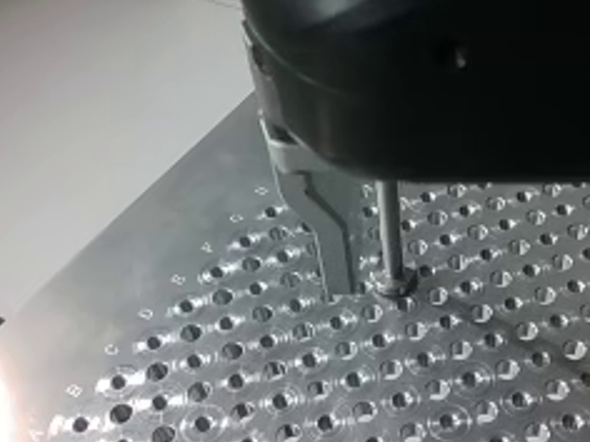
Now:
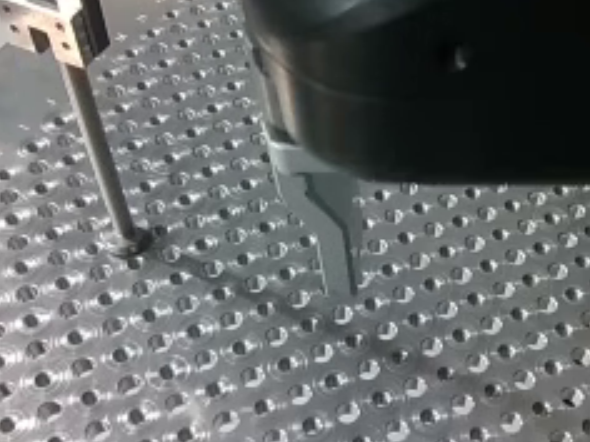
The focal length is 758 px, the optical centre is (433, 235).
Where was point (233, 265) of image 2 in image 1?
[502, 310]
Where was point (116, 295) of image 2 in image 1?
[387, 337]
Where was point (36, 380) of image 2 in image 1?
[318, 423]
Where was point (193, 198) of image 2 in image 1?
[453, 238]
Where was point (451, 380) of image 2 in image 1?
out of view
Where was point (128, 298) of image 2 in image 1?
[400, 341]
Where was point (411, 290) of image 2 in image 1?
out of view
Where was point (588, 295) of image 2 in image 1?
out of view
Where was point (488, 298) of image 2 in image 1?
out of view
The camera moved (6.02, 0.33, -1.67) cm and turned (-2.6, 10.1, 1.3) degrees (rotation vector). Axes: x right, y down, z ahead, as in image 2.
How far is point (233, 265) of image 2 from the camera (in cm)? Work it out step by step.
Match in image 1: (502, 310)
Lens distortion: small
Corrected for the turn = (502, 310) rotated by (2.6, -10.1, -1.3) degrees = (369, 275)
Disparity in x = 369 - 233 = 136 px
Pixels from centre = 369 - 433 = -64 px
Depth = (focal length × move right - pixels from centre × move ahead) / disparity = (758 × 6.02 - (-64) × (-1.67)) / 136 = (4563.16 - 106.88) / 136 = 4456.28 / 136 = 32.8 cm
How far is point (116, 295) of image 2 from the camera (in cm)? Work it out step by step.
Match in image 1: (387, 337)
Lens distortion: small
Corrected for the turn = (387, 337) rotated by (2.6, -10.1, -1.3) degrees = (253, 307)
Disparity in x = 253 - 116 = 137 px
Pixels from centre = 253 - 433 = -180 px
Depth = (focal length × move right - pixels from centre × move ahead) / disparity = (758 × 6.02 - (-180) × (-1.67)) / 137 = (4563.16 - 300.6) / 137 = 4262.56 / 137 = 31.1 cm
